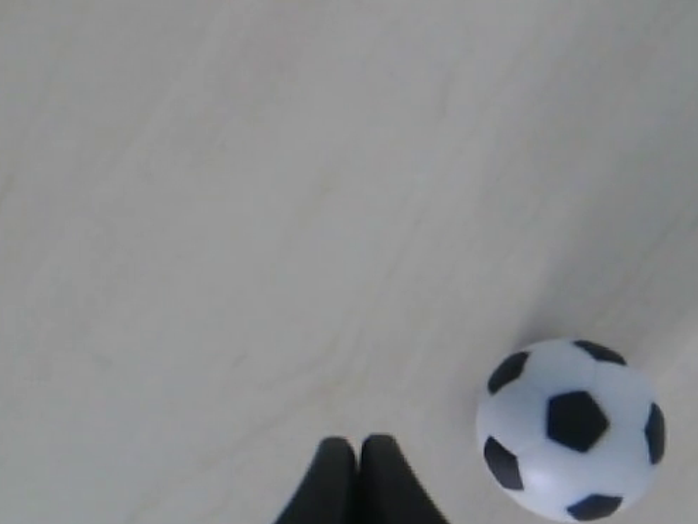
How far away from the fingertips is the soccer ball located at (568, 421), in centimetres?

3.9

